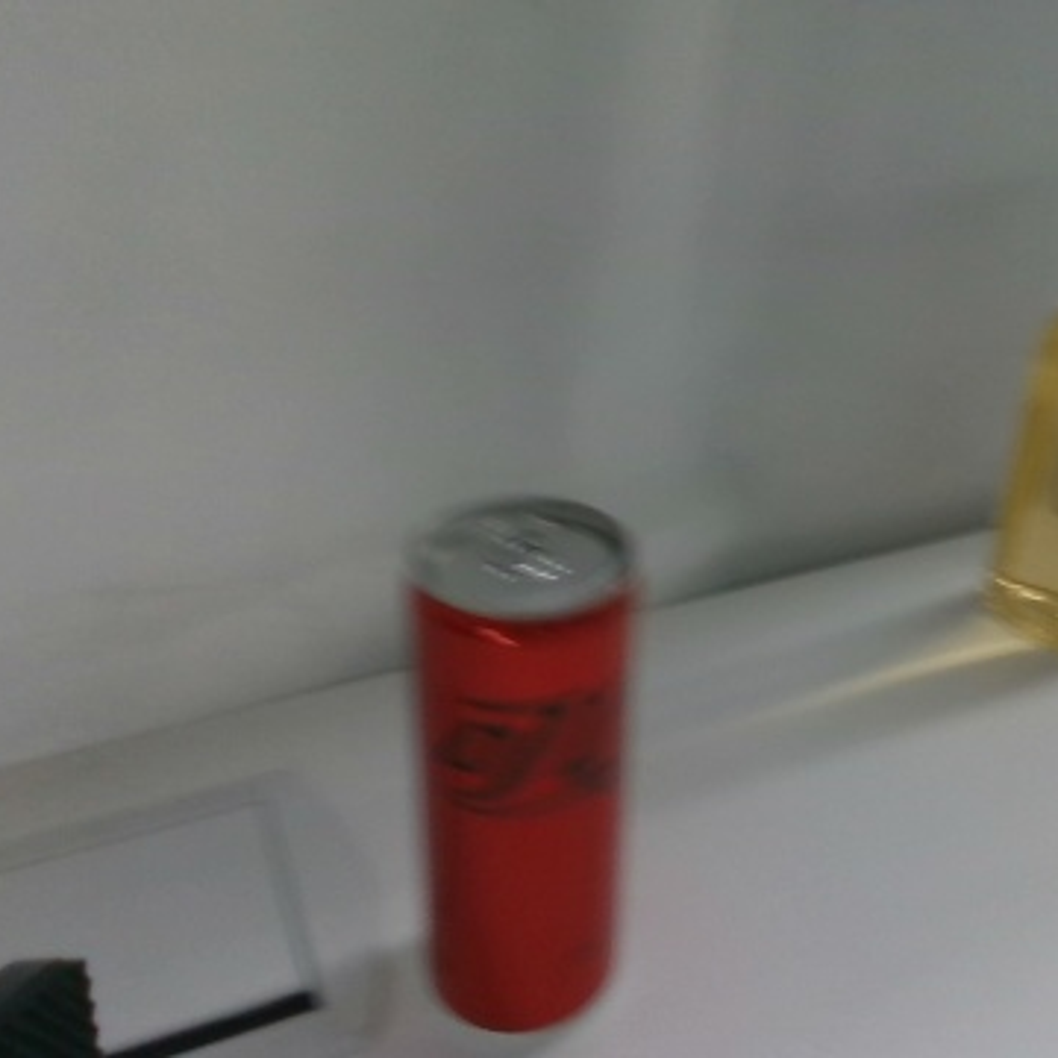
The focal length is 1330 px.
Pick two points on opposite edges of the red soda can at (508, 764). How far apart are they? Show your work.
Actual size ≈ 5.0 cm
Edges: (423, 769), (622, 759)
Apparent size = sqrt((622 - 423)^2 + (769 - 759)^2) = 199 px
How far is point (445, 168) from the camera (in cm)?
41.1
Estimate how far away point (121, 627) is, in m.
0.446
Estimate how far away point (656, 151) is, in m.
0.440
